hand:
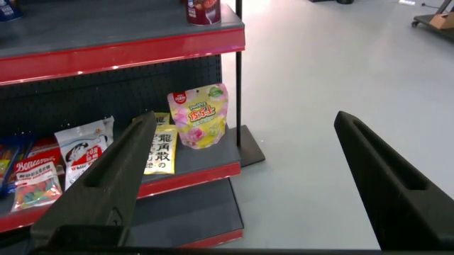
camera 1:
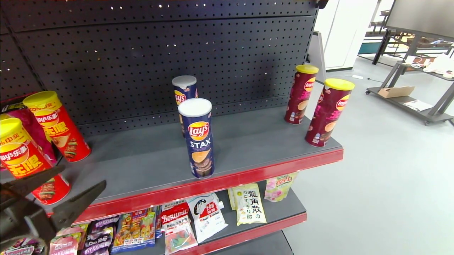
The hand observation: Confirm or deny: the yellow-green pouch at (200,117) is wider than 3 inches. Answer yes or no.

yes

